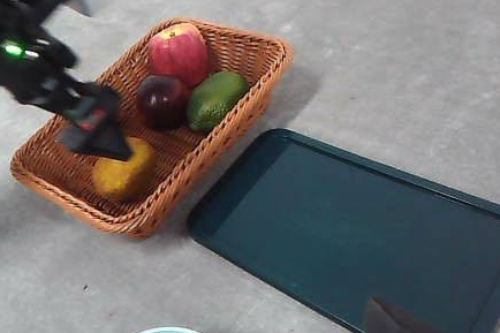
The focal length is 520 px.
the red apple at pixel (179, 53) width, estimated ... 3 in
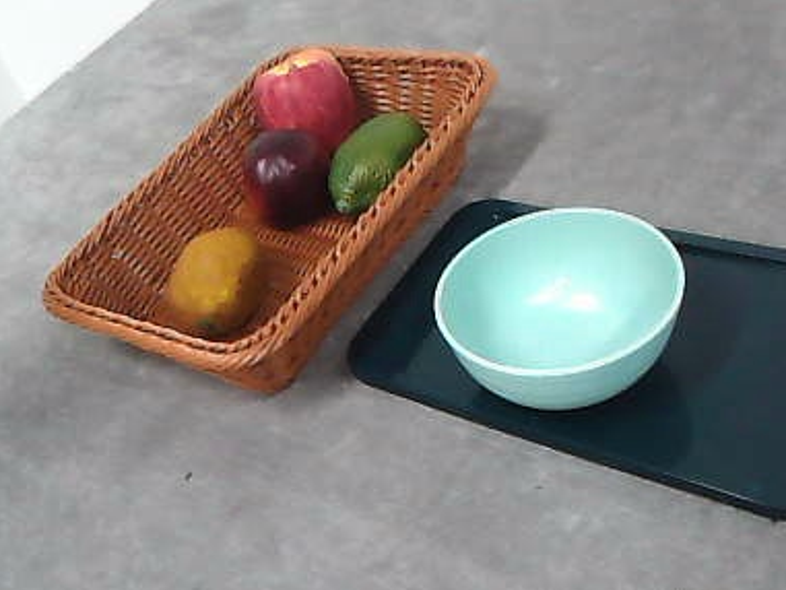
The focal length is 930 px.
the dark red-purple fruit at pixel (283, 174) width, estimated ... 2 in
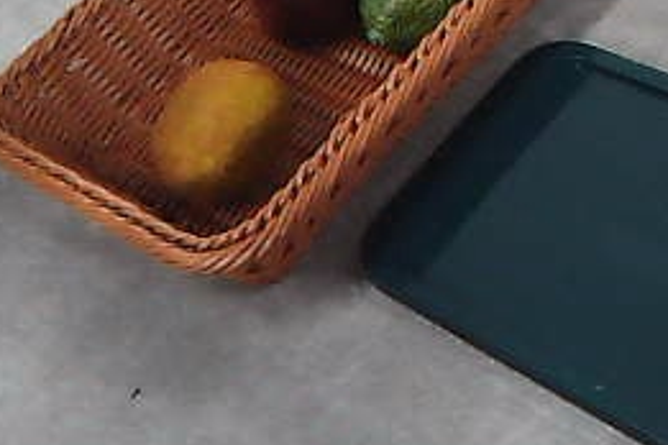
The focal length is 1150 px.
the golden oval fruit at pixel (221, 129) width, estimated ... 2 in
